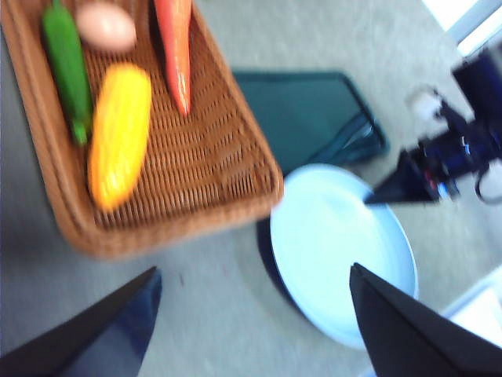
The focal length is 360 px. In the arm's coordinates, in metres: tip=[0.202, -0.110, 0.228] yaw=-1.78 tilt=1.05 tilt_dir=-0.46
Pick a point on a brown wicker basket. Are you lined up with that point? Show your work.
Brown wicker basket: pixel (212, 181)
Going straight down, the gripper lands at: (150, 375)
Offset right in the picture ≈ 0.029 m
Offset up in the picture ≈ 0.184 m
Picture right, in the arm's axes = (cos(yaw), sin(yaw)) = (cos(-1.78), sin(-1.78)) = (-0.208, -0.978)
Picture up, in the arm's axes = (-sin(yaw), cos(yaw)) = (0.978, -0.208)
Move = offset right × picture right + offset up × picture up = 0.029 × (-0.208, -0.978) + 0.184 × (0.978, -0.208) = (0.174, -0.067) m
Target = tip + move = (0.202, -0.110) + (0.174, -0.067) = (0.376, -0.177) m
Length of the move = √(0.174² + (-0.067)²) = 0.186 m
Lined up (within 0.02 m)? 0.186 ≥ 0.02, so no
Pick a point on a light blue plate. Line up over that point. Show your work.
Light blue plate: pixel (337, 244)
Going straight down, the gripper lands at: (150, 375)
Offset right in the picture ≈ 0.193 m
Offset up in the picture ≈ 0.150 m
Picture right, in the arm's axes = (cos(yaw), sin(yaw)) = (cos(-1.78), sin(-1.78)) = (-0.208, -0.978)
Picture up, in the arm's axes = (-sin(yaw), cos(yaw)) = (0.978, -0.208)
Move = offset right × picture right + offset up × picture up = 0.193 × (-0.208, -0.978) + 0.150 × (0.978, -0.208) = (0.107, -0.220) m
Target = tip + move = (0.202, -0.110) + (0.107, -0.220) = (0.309, -0.330) m
Length of the move = √(0.107² + (-0.220)²) = 0.245 m
Lined up to begin with (within 0.02 m)? 0.245 ≥ 0.02, so no
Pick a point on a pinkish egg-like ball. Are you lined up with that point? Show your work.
Pinkish egg-like ball: pixel (106, 26)
Going straight down, the gripper lands at: (150, 375)
Offset right in the picture ≈ -0.110 m
Offset up in the picture ≈ 0.300 m
Picture right, in the arm's axes = (cos(yaw), sin(yaw)) = (cos(-1.78), sin(-1.78)) = (-0.208, -0.978)
Picture up, in the arm's axes = (-sin(yaw), cos(yaw)) = (0.978, -0.208)
Move = offset right × picture right + offset up × picture up = -0.110 × (-0.208, -0.978) + 0.300 × (0.978, -0.208) = (0.316, 0.045) m
Target = tip + move = (0.202, -0.110) + (0.316, 0.045) = (0.518, -0.065) m
Length of the move = √(0.316² + 0.045²) = 0.319 m
Lined up (within 0.02 m)? 0.319 ≥ 0.02, so no
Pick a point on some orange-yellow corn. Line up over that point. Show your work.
Orange-yellow corn: pixel (118, 133)
Going straight down, the gripper lands at: (150, 375)
Offset right in the picture ≈ -0.068 m
Offset up in the picture ≈ 0.167 m
Picture right, in the arm's axes = (cos(yaw), sin(yaw)) = (cos(-1.78), sin(-1.78)) = (-0.208, -0.978)
Picture up, in the arm's axes = (-sin(yaw), cos(yaw)) = (0.978, -0.208)
Move = offset right × picture right + offset up × picture up = -0.068 × (-0.208, -0.978) + 0.167 × (0.978, -0.208) = (0.177, 0.032) m
Target = tip + move = (0.202, -0.110) + (0.177, 0.032) = (0.379, -0.078) m
Length of the move = √(0.177² + 0.032²) = 0.180 m
Lined up to begin with (within 0.02 m)? 0.180 ≥ 0.02, so no
